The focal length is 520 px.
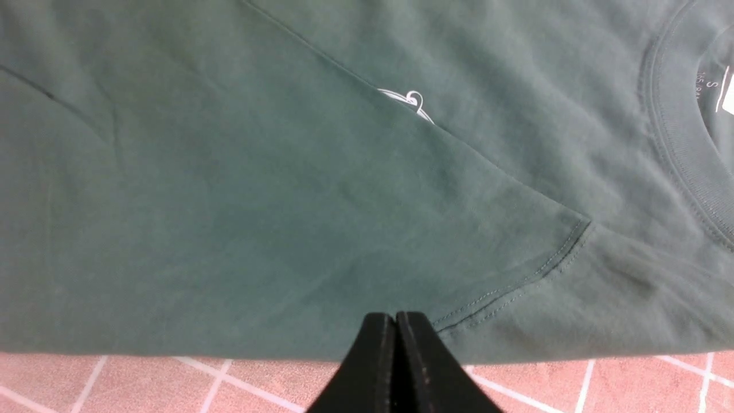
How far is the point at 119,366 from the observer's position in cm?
22.7

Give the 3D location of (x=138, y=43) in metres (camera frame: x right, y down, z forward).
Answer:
(-0.126, -0.091, 0.275)

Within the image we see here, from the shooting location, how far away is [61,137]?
0.841 ft

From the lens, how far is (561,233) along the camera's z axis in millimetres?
245

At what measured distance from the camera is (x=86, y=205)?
0.241 m

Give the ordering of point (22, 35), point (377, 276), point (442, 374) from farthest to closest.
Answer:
1. point (22, 35)
2. point (377, 276)
3. point (442, 374)

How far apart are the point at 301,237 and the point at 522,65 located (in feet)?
0.471

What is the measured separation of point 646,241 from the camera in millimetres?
245

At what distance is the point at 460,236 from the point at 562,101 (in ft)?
0.294

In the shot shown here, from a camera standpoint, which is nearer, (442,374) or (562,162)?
(442,374)

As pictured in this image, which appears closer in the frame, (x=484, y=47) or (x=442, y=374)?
(x=442, y=374)

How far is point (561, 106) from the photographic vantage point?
263mm

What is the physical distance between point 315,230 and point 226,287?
0.047 m

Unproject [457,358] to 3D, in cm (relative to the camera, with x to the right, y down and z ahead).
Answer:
(3.5, 6.2, 22.8)

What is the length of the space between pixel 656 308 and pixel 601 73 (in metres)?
0.120

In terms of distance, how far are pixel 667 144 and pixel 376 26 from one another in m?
0.159

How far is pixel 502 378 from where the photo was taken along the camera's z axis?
0.229 meters

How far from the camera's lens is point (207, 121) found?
0.842 ft

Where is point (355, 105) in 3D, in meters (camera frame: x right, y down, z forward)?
(-0.011, -0.056, 0.261)

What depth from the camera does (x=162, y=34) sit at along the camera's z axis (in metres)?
0.276

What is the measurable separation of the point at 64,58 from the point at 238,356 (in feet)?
0.602

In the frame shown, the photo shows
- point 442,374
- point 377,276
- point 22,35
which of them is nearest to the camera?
point 442,374
